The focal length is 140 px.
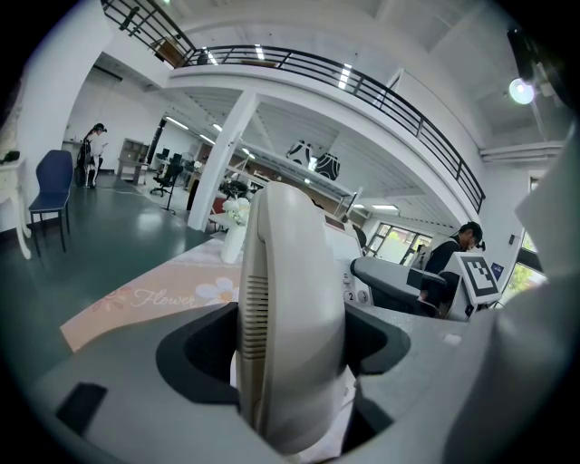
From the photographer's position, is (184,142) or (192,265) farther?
(184,142)

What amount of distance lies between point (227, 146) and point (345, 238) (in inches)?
85.74

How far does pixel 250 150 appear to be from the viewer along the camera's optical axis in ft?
7.048

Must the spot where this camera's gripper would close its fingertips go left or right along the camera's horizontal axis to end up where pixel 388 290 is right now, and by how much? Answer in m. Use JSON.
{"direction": "right", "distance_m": 0.086}

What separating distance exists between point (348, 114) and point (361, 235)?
1715mm

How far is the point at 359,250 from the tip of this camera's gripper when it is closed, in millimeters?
122

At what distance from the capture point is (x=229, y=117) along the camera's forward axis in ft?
5.122

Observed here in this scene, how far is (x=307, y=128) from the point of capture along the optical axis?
2426 millimetres

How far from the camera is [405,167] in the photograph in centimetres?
151.1

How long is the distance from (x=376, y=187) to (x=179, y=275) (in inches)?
164.76

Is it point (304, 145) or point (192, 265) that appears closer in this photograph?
point (192, 265)

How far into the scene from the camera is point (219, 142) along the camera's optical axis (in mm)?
1654

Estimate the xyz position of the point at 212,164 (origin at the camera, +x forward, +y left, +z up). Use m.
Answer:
(1.740, 1.106, 1.001)

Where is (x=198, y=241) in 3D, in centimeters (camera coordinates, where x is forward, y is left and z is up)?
(191.1, 138.5, -14.1)

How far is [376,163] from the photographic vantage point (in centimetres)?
229.4

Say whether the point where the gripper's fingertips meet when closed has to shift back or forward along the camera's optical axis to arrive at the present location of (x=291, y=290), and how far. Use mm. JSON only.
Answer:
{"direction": "back", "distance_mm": 37}

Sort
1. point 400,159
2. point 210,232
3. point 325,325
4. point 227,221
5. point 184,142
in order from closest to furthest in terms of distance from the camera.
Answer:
point 325,325, point 400,159, point 227,221, point 210,232, point 184,142

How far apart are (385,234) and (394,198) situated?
2.064 metres

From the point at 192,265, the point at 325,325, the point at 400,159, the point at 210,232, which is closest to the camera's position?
the point at 325,325

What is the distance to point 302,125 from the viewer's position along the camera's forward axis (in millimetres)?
2408

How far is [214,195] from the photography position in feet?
6.535

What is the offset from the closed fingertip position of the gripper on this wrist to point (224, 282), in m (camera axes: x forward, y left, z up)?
(0.325, 0.229, -0.120)

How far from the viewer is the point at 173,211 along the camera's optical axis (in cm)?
241.5

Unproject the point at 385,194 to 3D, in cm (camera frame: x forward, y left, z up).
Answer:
(312.9, -260.3, 101.9)

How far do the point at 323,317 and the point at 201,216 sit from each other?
2.351 m

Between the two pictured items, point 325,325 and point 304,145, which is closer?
point 325,325

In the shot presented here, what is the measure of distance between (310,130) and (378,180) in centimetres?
197.9
